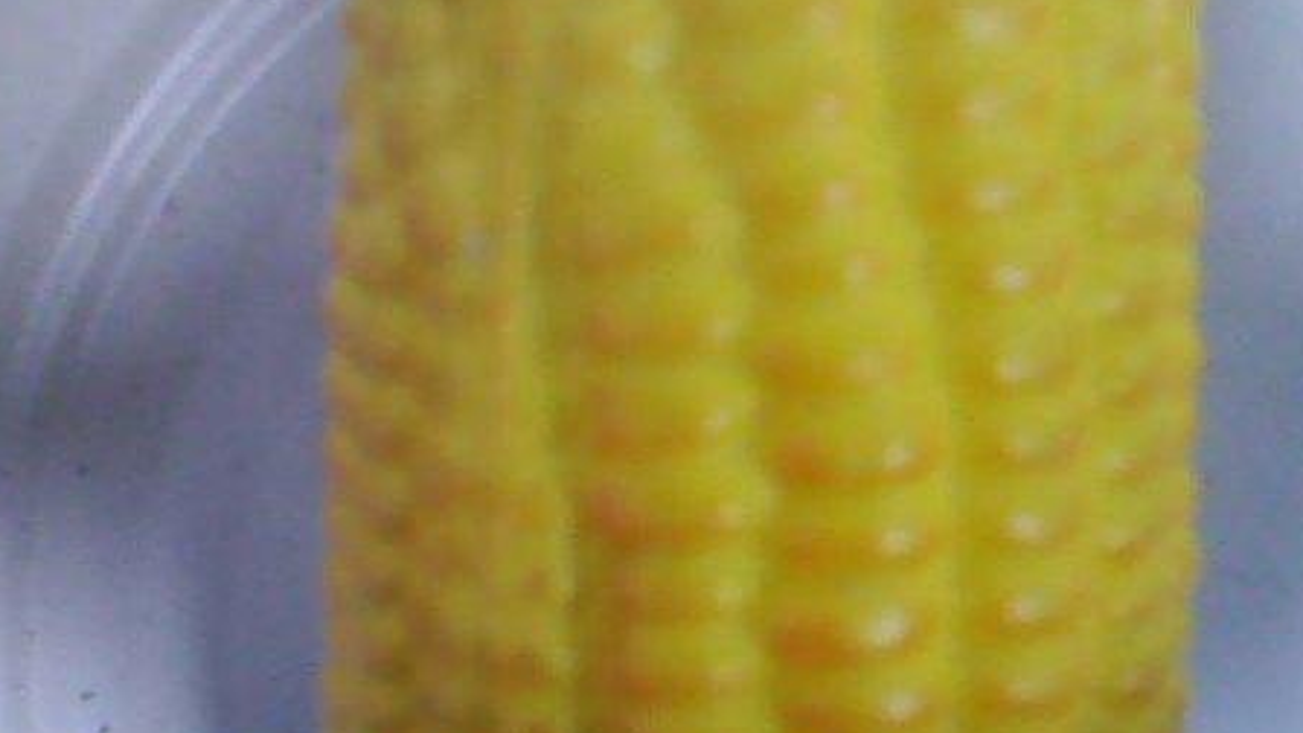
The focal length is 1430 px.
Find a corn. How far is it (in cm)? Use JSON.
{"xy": [769, 341], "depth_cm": 6.9}
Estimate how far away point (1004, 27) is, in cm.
6.9
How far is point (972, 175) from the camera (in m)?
0.069
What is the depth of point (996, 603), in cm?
7.3
